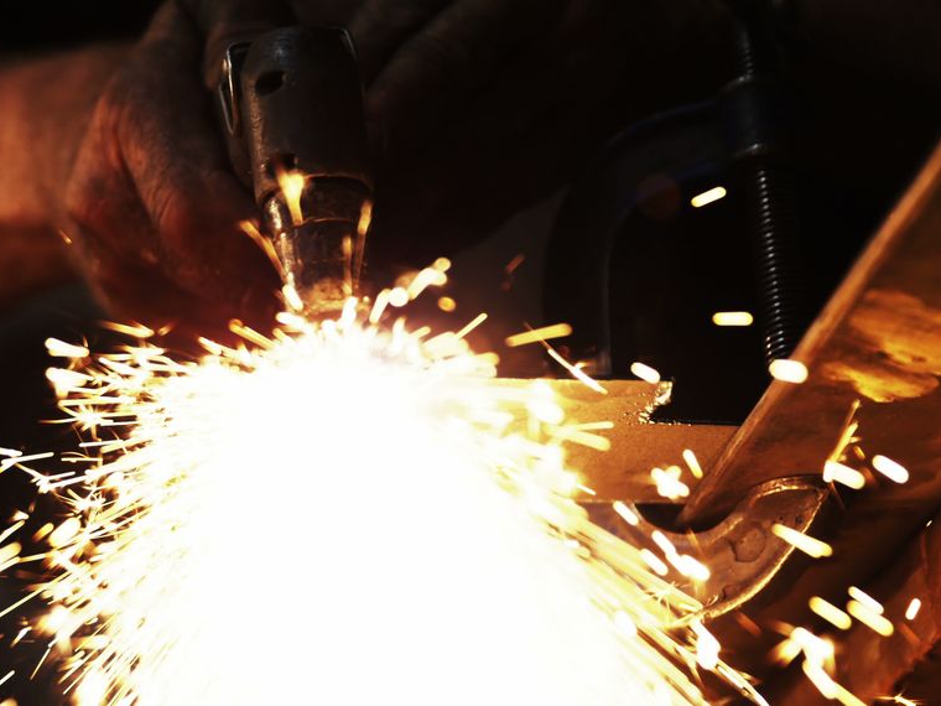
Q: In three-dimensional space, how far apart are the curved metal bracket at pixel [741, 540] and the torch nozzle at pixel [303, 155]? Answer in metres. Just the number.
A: 0.169
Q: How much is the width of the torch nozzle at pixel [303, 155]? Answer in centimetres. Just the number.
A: 3.9
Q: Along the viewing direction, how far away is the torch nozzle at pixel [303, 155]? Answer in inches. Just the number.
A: 17.1
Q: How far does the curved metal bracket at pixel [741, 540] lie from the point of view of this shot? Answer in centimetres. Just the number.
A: 42.6
